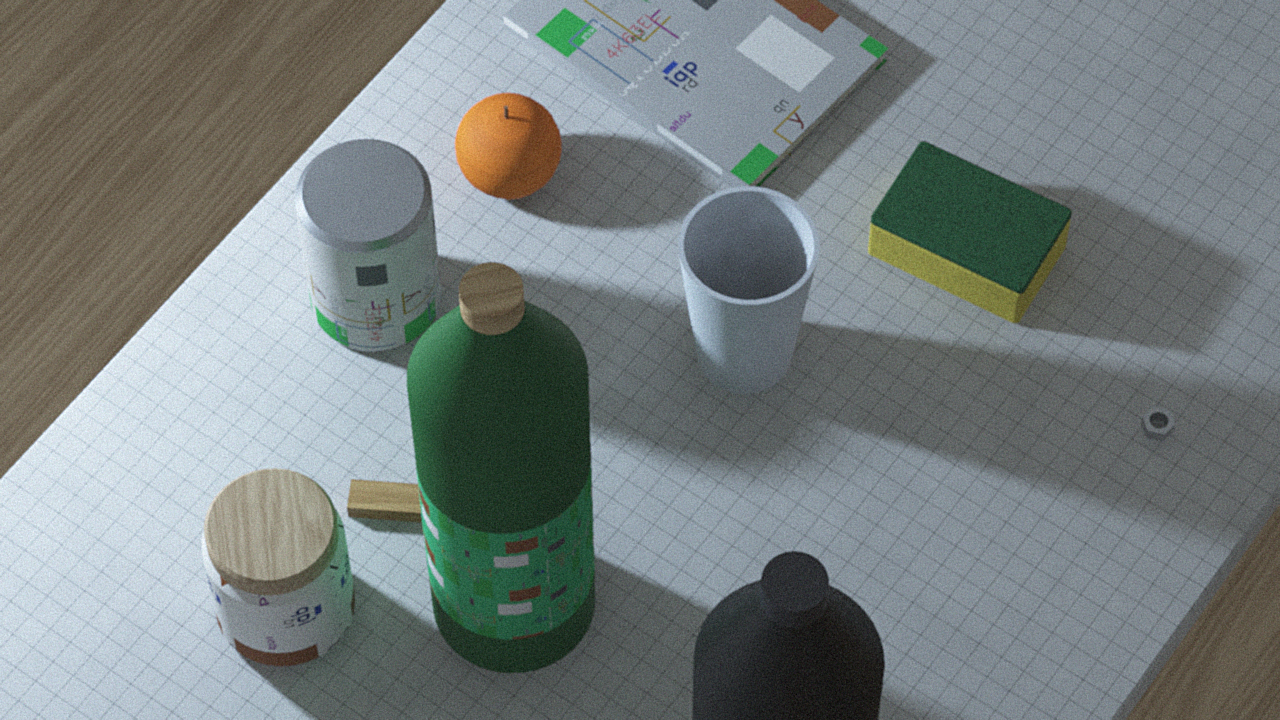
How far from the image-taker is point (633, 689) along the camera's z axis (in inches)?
73.77

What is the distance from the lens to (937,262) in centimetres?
198.2

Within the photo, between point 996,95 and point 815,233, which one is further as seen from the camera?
point 996,95

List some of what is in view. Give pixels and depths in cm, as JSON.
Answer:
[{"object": "sponge", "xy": [969, 231], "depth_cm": 197.8}, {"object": "block", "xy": [384, 500], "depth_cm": 192.1}]

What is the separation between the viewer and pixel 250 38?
3.120 m

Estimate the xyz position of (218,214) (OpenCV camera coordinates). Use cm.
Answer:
(-36.0, -12.4, 302.3)

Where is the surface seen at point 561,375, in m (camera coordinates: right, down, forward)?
(-0.037, 0.007, 1.680)

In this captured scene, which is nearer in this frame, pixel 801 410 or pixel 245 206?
pixel 801 410

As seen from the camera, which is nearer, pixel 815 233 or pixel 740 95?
pixel 815 233

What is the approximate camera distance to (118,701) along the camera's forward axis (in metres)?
1.871

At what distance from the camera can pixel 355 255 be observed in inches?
74.59

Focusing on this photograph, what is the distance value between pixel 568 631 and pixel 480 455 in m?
0.210

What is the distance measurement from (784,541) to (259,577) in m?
0.297

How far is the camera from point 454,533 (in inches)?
69.32

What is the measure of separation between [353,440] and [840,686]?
1.478 feet

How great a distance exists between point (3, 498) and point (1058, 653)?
57.9 centimetres

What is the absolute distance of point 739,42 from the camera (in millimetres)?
2078

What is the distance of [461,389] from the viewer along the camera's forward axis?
1.666 meters
